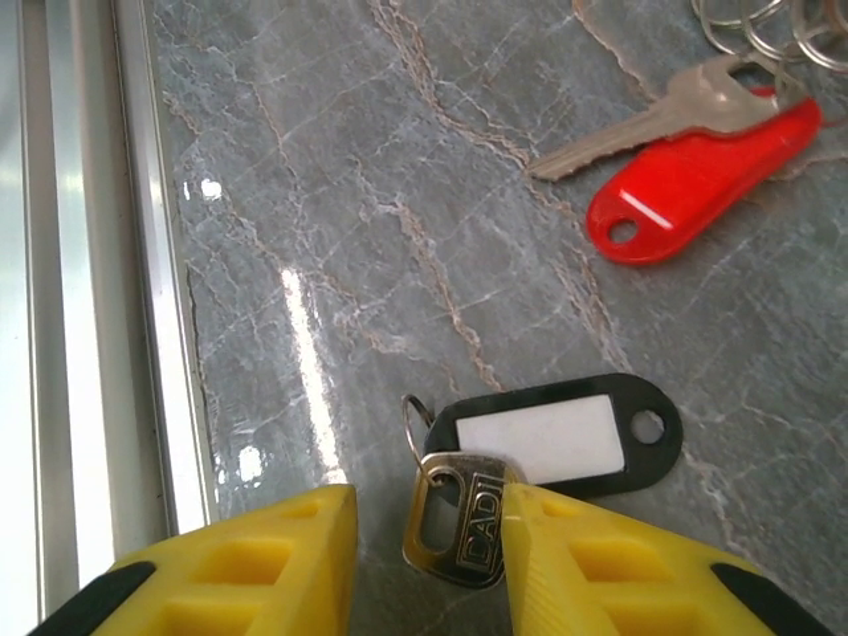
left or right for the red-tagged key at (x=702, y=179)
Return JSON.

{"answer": "right"}

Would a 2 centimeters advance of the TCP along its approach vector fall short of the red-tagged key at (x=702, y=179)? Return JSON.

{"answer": true}

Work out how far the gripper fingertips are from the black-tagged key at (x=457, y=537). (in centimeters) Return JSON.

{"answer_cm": 0.9}

